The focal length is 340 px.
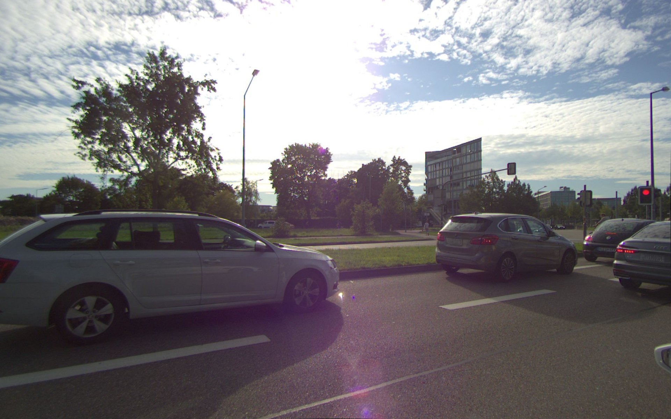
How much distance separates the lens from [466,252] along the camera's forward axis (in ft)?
26.0

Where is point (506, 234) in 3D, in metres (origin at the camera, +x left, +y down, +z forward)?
(-3.95, 0.51, 8.07)

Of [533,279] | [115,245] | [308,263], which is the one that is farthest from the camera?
[533,279]

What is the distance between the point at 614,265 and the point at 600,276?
12.9 inches

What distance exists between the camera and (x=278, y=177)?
3105 inches

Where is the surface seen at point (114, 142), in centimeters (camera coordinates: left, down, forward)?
(1262, -379, 1941)

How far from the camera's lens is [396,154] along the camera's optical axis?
254ft

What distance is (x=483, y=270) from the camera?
29.6 ft

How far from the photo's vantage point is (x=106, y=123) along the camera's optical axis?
58.3 feet

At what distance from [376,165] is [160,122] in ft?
197

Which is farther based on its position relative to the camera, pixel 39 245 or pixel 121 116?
pixel 121 116

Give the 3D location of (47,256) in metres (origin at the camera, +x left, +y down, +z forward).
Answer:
(3.14, 0.47, 3.71)

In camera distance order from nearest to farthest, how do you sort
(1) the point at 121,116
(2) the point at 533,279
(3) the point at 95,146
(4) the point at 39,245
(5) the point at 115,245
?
(4) the point at 39,245, (5) the point at 115,245, (2) the point at 533,279, (1) the point at 121,116, (3) the point at 95,146

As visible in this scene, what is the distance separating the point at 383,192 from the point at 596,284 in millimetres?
37708

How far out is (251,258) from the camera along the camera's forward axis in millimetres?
4809

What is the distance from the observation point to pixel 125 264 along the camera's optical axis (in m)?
3.99

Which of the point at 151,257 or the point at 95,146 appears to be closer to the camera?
the point at 151,257

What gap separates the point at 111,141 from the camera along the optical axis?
19383 mm

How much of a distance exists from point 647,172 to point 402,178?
50747mm

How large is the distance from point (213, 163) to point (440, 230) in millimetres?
17092

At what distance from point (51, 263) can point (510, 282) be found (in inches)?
318

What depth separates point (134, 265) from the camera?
4056mm

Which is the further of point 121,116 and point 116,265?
point 121,116
